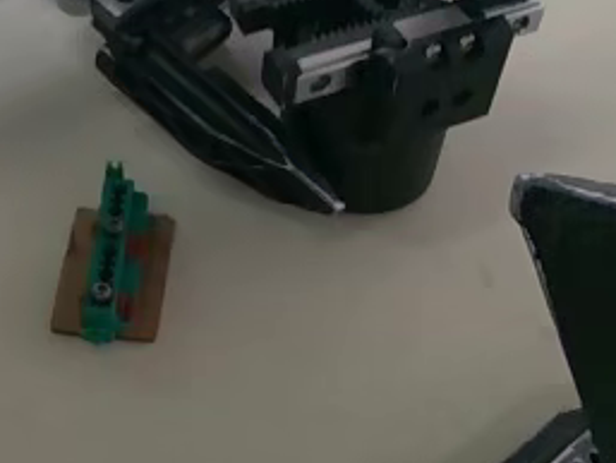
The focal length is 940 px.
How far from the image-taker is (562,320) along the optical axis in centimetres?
10.4

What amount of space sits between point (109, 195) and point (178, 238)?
23 mm

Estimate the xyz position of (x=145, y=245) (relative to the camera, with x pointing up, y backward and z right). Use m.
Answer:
(-0.004, -0.250, -0.043)

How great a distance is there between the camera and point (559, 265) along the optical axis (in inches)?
4.04

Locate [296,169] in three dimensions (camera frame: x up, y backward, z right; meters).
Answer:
(0.017, -0.261, -0.004)

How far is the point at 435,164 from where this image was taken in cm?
27.2

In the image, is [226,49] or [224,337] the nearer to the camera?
[224,337]

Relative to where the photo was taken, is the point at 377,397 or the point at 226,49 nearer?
the point at 377,397

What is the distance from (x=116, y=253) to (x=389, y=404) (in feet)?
0.247

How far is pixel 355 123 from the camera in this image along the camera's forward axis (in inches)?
9.71

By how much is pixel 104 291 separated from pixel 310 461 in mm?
62

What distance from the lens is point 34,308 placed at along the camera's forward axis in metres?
0.235

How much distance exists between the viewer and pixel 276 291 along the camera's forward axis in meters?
0.249

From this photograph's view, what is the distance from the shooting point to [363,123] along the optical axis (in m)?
0.245

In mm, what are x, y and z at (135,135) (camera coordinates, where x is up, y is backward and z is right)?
(28, -279, -52)

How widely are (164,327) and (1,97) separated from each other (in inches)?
3.94

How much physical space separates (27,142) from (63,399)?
0.087 m

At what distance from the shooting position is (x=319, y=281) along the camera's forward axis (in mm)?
253

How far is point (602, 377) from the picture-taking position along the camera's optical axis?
3.79 inches

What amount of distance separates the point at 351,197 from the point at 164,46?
0.218 ft
